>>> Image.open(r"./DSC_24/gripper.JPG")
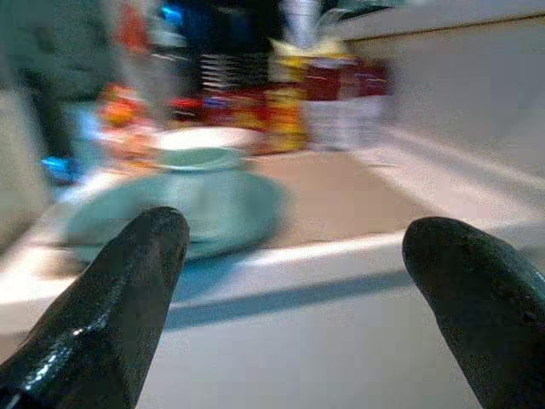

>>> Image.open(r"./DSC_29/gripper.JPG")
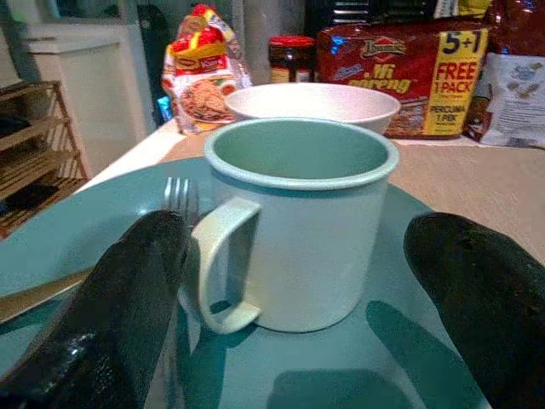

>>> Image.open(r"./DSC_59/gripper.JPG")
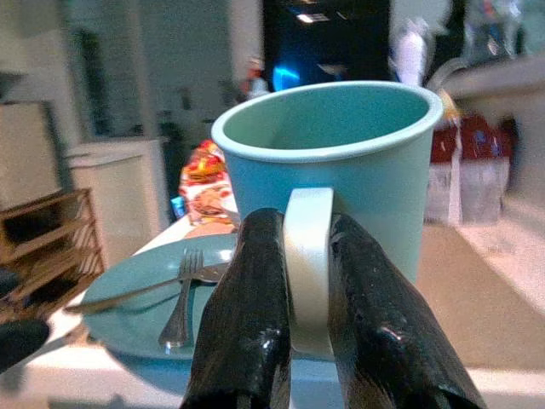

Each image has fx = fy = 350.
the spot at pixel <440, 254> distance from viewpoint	42.5 cm
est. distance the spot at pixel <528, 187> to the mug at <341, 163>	51.4 cm
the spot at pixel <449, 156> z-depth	51.3 cm
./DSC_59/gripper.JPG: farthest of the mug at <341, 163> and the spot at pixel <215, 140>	the spot at pixel <215, 140>
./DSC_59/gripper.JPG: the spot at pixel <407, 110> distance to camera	14.2 cm
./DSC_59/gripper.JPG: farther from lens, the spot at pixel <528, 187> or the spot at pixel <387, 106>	the spot at pixel <528, 187>
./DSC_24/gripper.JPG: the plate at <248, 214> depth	37.4 cm
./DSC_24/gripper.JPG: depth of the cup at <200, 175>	31.5 cm
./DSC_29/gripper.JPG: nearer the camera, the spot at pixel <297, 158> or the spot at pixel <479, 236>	the spot at pixel <479, 236>
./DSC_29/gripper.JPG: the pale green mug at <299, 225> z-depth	12.4 cm
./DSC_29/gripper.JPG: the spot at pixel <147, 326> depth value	7.0 cm
